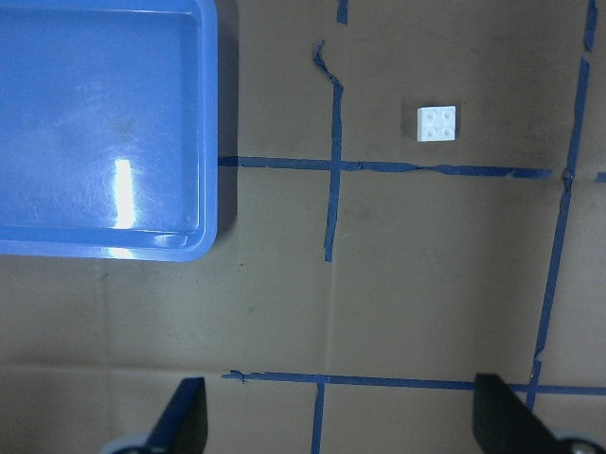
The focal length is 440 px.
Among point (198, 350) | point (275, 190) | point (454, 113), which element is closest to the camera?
point (454, 113)

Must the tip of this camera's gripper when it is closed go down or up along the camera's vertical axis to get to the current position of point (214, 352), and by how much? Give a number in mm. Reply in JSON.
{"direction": "down", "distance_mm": 83}

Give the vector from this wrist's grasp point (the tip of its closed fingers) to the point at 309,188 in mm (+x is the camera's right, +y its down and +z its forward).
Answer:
(-7, -97, 292)

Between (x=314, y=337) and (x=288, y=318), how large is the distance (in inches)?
1.44

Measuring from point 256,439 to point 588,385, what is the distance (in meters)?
0.384

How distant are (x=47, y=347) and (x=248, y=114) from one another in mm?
346

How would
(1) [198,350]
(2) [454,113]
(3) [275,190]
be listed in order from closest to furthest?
(2) [454,113] < (3) [275,190] < (1) [198,350]

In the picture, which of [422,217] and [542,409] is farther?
[542,409]

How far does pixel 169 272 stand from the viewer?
474 mm

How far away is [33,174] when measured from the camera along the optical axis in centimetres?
45.4

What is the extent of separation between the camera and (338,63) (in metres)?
0.427

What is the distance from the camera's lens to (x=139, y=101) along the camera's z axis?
0.437 metres

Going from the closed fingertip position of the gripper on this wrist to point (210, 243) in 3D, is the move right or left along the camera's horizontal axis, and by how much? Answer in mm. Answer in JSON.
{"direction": "left", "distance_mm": 104}

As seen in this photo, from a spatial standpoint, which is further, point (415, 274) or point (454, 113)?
point (415, 274)

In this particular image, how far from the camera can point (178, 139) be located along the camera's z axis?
44.4cm

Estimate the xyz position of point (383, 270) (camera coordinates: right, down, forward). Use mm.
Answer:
(84, 46, 470)

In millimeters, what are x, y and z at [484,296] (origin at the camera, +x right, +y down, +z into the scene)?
(193, 75, 474)

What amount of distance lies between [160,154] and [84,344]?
23.4 centimetres

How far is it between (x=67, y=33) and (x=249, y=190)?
23.1cm

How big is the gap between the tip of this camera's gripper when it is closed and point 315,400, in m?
0.370

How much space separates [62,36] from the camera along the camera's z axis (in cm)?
42.6

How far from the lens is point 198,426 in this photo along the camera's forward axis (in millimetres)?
135

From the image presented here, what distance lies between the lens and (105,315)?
0.487 metres

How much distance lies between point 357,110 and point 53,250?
33.3cm

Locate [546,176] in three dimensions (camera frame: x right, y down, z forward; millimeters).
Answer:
(245, -51, 446)

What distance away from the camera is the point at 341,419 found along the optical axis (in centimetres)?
50.7

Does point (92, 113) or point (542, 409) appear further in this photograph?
point (542, 409)
